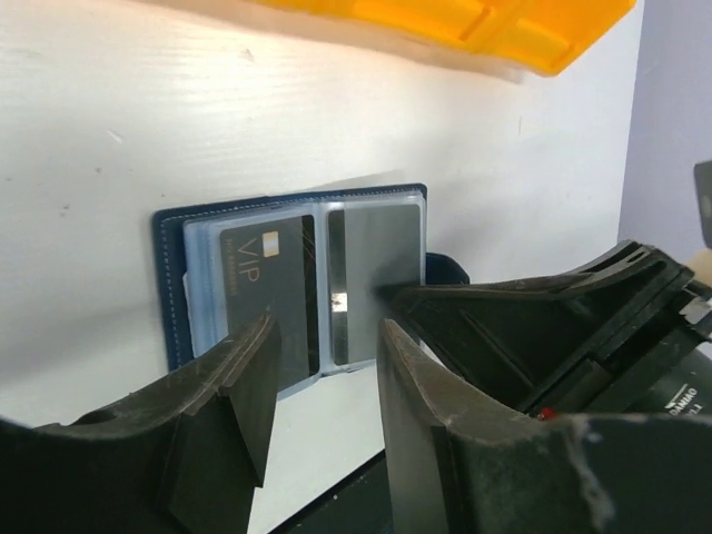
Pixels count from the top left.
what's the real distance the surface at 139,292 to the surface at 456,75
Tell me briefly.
roughly 0.246m
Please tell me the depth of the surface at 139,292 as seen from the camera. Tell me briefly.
Estimated at 0.190m.
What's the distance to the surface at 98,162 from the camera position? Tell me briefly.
The camera is 0.171m from the surface at 98,162.
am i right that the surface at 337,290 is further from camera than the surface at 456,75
no
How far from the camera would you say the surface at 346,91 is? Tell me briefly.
0.254m.
